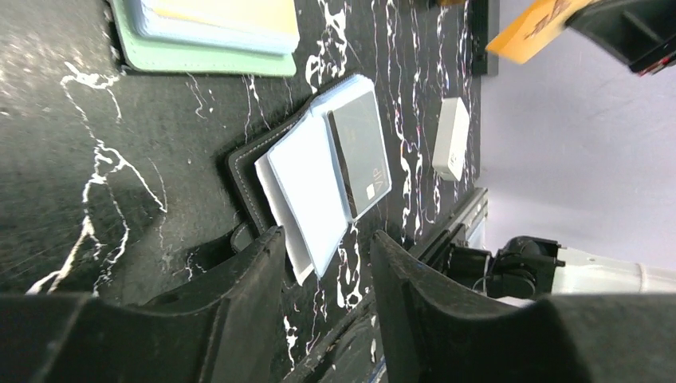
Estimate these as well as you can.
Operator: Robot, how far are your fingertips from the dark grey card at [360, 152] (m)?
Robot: 0.124
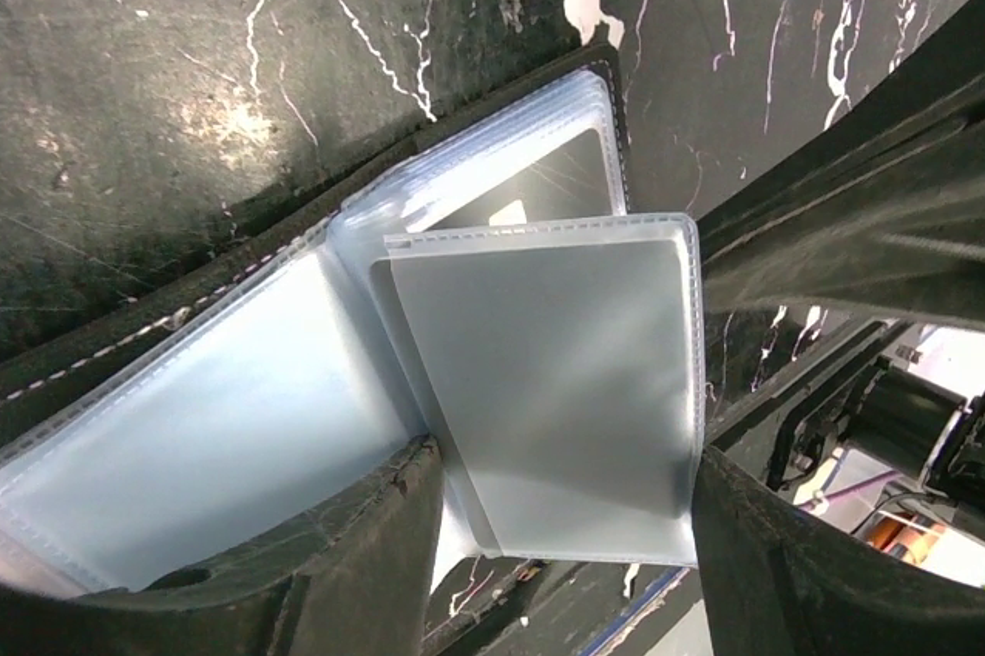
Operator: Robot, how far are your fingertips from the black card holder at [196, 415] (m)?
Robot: 0.073
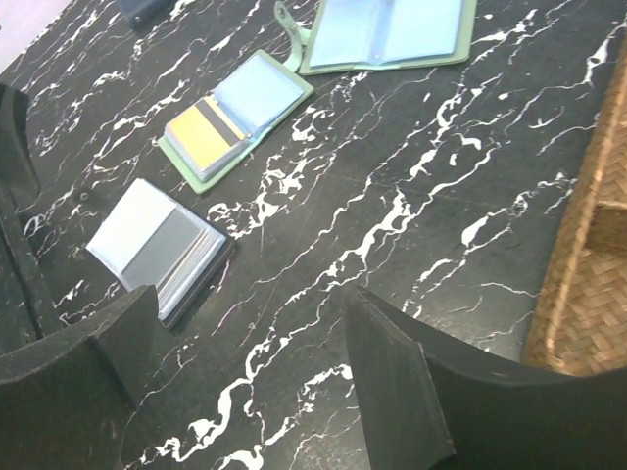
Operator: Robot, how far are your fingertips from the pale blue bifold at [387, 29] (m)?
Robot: 0.366
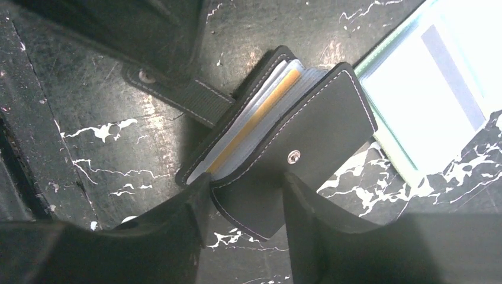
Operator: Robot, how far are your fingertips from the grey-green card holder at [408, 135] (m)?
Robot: 0.115
